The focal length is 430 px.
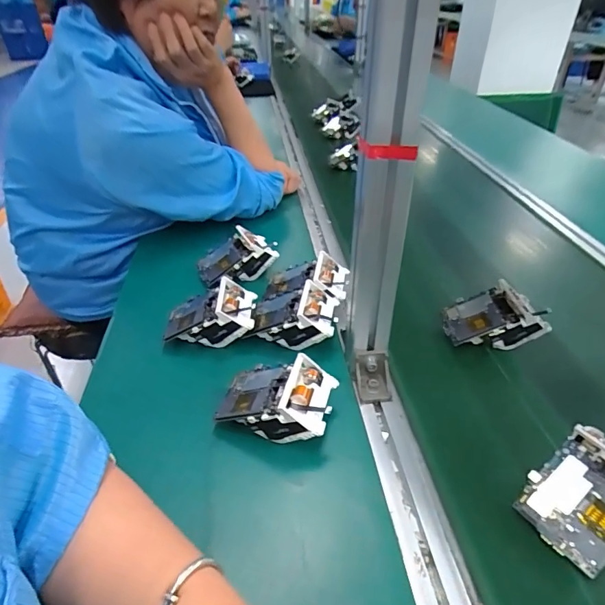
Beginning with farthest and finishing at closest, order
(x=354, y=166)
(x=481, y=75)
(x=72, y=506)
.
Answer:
(x=481, y=75) > (x=354, y=166) > (x=72, y=506)

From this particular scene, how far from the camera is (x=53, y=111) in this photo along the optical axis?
65.9 centimetres

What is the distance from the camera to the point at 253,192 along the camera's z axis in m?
0.803

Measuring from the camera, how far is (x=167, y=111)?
27.31 inches

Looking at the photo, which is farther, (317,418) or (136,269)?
(136,269)

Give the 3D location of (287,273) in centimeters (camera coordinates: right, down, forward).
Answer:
(-2.1, -4.2, 62.1)

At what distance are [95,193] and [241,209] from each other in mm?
245

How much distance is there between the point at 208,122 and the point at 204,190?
223 mm

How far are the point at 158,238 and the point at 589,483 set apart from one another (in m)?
0.704

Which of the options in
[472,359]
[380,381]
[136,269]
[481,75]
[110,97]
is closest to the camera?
[380,381]

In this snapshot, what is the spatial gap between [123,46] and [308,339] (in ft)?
1.801

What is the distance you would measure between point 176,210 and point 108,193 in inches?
4.29

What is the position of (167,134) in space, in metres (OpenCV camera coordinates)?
(-0.209, -0.260, 0.665)

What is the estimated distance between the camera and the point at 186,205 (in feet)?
2.398

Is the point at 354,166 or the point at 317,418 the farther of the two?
the point at 354,166

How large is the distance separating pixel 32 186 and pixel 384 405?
2.225 ft

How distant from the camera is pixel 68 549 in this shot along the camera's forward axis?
259 millimetres

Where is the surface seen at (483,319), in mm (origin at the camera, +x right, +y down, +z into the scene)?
(219, 20, 521)

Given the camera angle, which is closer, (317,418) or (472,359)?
(317,418)

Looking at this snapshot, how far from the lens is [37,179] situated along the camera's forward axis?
2.349 feet

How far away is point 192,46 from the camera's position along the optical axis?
69.8cm

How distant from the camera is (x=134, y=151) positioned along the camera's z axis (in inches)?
25.91

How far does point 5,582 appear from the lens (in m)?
0.189
